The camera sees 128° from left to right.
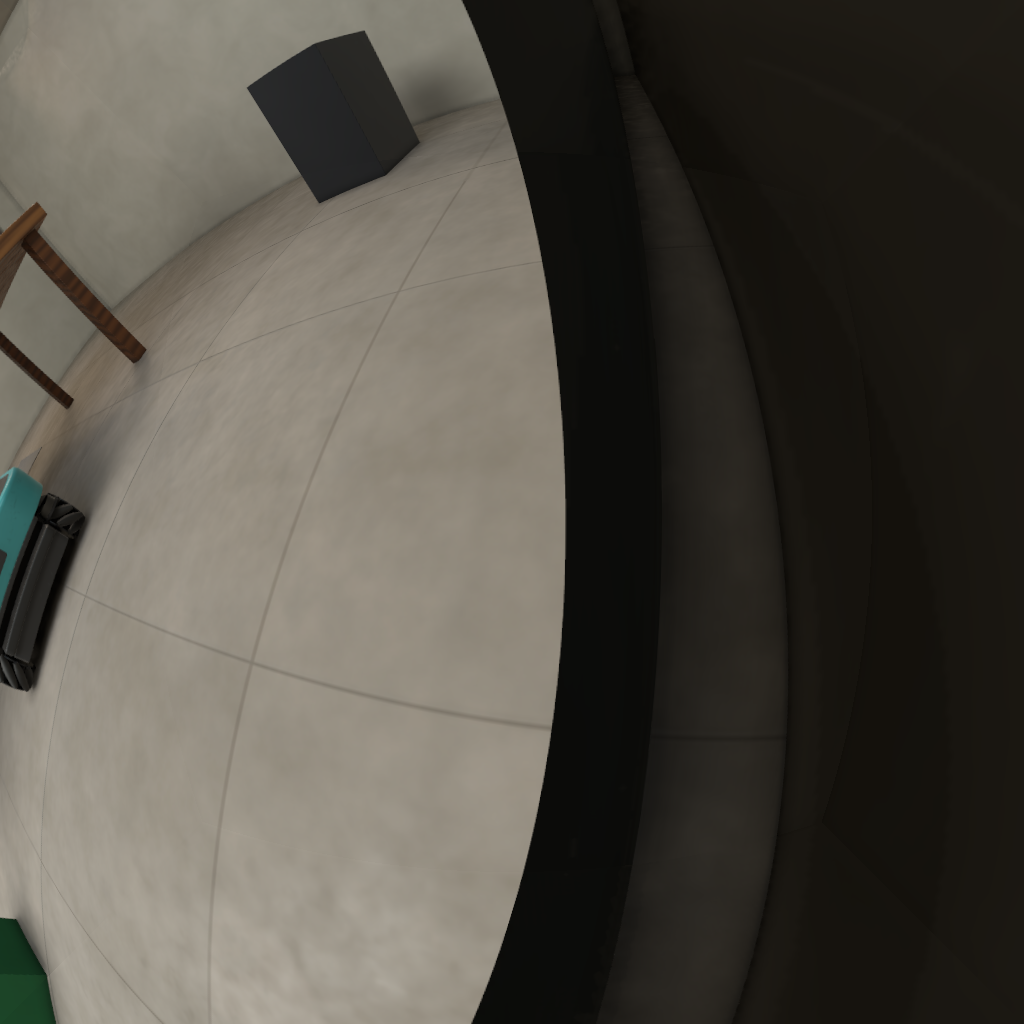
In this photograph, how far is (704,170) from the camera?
17.98 inches

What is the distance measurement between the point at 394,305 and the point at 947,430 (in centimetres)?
72.6

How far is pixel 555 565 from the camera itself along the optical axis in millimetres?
374

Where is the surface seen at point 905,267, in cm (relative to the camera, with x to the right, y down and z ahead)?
(13.6, -8.4, 10.0)

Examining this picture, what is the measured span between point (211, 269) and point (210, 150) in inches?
51.72

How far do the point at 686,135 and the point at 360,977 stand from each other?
44.17 inches

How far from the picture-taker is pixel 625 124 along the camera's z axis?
2.950ft

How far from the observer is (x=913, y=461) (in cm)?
11.8

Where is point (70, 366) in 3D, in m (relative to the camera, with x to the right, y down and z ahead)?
(-3.727, -1.228, 2.442)

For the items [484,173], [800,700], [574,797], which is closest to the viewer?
[574,797]

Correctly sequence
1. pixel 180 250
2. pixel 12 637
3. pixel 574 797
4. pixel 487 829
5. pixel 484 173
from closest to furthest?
pixel 574 797, pixel 487 829, pixel 12 637, pixel 484 173, pixel 180 250

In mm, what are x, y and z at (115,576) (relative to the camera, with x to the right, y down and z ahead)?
(-711, 116, 600)

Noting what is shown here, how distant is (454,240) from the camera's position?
733mm

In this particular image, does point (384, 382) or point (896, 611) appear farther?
point (384, 382)

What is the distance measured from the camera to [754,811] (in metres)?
0.236

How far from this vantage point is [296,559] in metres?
0.468

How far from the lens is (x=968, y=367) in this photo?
7.8 centimetres

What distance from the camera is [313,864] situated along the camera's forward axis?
0.296 m

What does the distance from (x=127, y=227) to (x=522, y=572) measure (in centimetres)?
404.2

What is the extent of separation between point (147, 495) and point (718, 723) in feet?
3.096

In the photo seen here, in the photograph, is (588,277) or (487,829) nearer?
(588,277)

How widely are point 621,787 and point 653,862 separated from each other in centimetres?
28.2

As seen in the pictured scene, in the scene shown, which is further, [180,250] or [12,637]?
[180,250]
